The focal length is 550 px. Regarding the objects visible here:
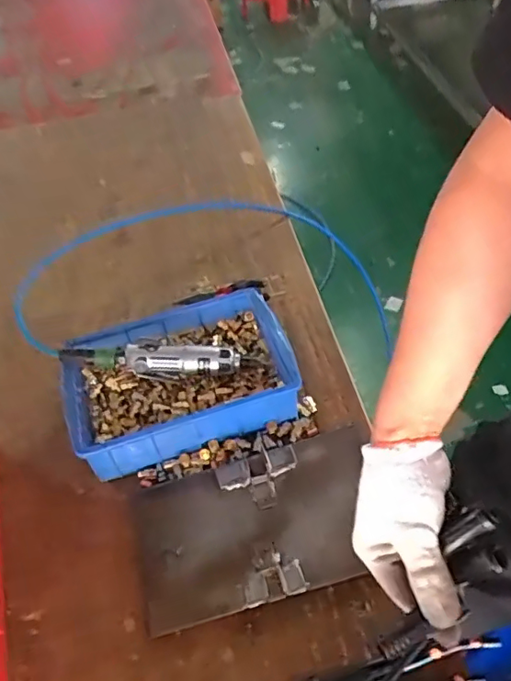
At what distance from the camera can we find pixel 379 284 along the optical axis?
6.593 feet

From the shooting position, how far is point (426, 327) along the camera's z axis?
44.3cm

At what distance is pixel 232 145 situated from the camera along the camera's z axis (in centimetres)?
133.1

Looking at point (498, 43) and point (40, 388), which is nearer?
point (498, 43)

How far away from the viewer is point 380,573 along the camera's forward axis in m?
0.432

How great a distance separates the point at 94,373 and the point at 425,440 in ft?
1.570

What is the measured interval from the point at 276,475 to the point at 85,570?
247 mm

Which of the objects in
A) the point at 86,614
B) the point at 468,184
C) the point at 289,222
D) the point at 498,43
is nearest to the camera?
the point at 498,43

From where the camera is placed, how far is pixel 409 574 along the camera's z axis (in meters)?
0.406

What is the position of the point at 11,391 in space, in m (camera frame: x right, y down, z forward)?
(-0.373, 0.078, 0.837)

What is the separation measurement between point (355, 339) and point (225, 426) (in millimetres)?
1415

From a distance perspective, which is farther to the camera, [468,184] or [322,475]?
[322,475]

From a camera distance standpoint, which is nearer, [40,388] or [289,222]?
[40,388]

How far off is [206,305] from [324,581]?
409 millimetres

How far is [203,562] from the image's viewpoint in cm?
61.3

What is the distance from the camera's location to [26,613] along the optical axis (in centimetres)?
60.2

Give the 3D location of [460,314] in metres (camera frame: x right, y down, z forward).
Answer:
(0.165, -0.021, 0.440)

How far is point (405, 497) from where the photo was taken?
1.392 ft

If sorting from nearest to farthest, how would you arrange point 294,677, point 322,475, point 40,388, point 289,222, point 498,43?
point 498,43 < point 294,677 < point 322,475 < point 40,388 < point 289,222

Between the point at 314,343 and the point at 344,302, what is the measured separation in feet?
4.054

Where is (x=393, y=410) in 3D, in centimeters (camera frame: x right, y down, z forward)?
(11.3, 5.7, 44.7)

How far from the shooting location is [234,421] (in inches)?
27.32

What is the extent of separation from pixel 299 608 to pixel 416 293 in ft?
1.165
